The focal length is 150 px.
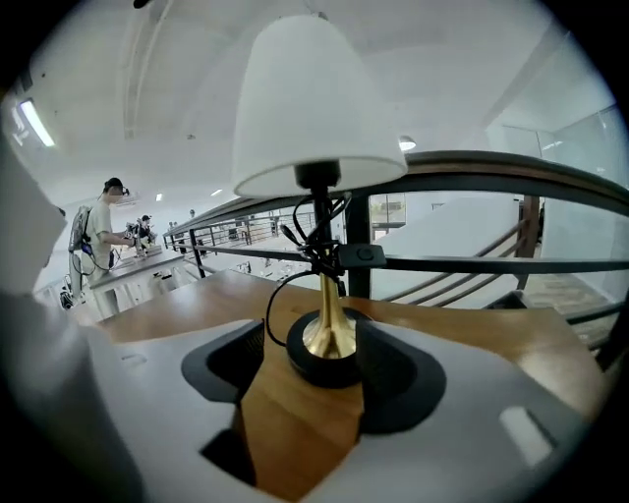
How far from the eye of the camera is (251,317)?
270 mm

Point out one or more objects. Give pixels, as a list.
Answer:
- person (98,221)
